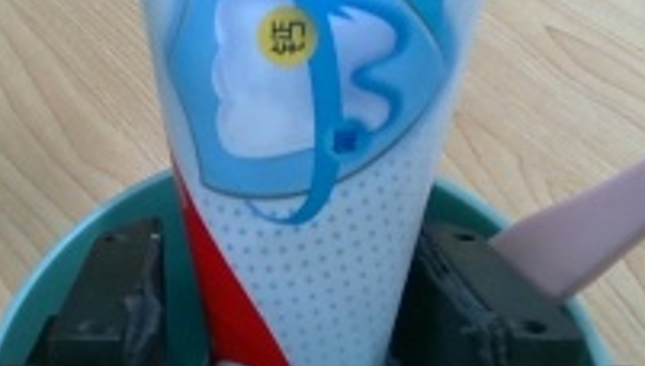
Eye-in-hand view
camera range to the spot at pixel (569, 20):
0.280 m.
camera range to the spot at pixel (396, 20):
0.067 m.
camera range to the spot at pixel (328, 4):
0.065 m.
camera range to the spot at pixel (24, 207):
0.235 m.
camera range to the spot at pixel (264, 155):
0.069 m.
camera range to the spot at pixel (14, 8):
0.300 m.
